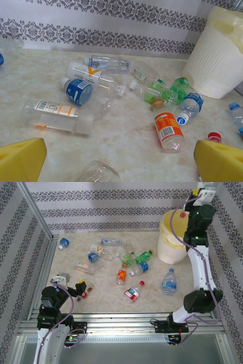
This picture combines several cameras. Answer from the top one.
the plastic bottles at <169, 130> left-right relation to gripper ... right
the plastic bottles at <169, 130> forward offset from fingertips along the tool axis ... 0.218 m
